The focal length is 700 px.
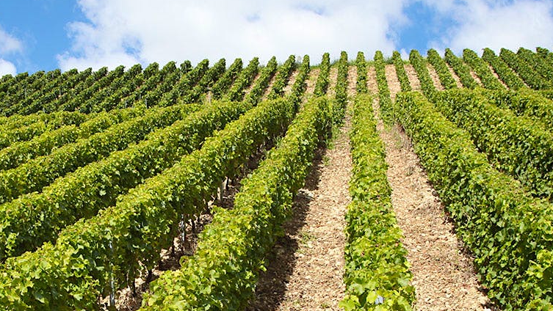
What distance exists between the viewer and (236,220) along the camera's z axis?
11.4 meters

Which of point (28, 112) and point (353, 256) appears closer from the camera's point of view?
point (353, 256)

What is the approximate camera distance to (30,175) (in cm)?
1829

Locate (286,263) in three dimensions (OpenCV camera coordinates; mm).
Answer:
(203, 2236, 14412)

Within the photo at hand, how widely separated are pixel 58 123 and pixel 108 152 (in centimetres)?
1415

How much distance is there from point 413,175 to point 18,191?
483 inches

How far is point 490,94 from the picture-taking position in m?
37.8

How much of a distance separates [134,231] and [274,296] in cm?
280

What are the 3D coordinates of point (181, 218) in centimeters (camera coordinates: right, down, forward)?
(-209, 138, 1511)

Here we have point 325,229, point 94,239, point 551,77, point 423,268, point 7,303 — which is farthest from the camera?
point 551,77

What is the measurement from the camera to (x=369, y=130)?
26695mm

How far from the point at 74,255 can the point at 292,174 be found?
8.95m

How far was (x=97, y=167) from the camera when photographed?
17.4 m

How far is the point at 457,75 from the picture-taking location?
57531 millimetres

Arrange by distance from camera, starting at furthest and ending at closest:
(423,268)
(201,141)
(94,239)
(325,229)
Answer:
(201,141) > (325,229) > (423,268) > (94,239)

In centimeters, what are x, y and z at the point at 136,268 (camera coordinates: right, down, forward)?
(-248, 202, 1215)

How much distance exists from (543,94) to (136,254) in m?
31.2

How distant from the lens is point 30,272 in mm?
8760

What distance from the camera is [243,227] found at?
11.4 meters

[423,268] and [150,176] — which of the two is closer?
[423,268]

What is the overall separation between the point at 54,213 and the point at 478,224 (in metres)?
8.09

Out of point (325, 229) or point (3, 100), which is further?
point (3, 100)

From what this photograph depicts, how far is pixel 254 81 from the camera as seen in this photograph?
2419 inches
